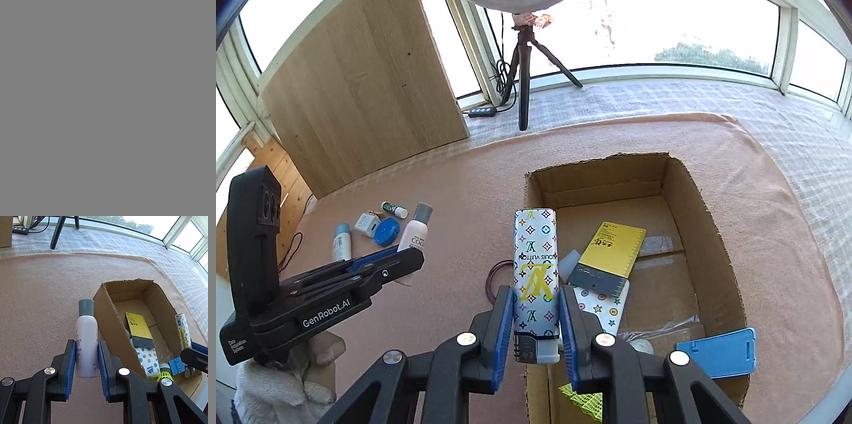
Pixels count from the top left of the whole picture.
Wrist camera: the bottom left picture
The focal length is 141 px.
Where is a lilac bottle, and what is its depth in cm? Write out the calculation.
Pixel: (86, 334)
Edge pixels: (75, 338), (98, 338)
Span in pixels = 98 − 75 = 23 px
Physical span ≈ 1.9 cm
Depth = focal length × physical span / span in pixels = 141 × 1.9 / 23 = 11.6 cm
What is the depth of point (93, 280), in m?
0.330
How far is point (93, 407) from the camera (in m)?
0.174
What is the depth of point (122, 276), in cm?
38.2
